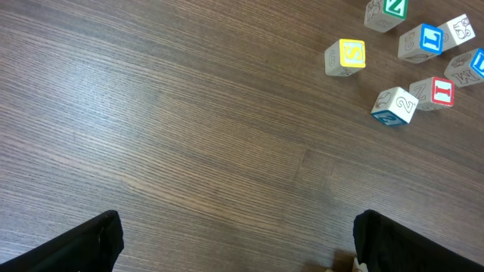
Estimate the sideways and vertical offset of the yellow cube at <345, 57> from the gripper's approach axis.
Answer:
Right: 4.2 in, up: 1.4 in.
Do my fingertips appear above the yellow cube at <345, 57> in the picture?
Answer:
No.
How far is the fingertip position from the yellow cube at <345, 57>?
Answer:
8.8 in.
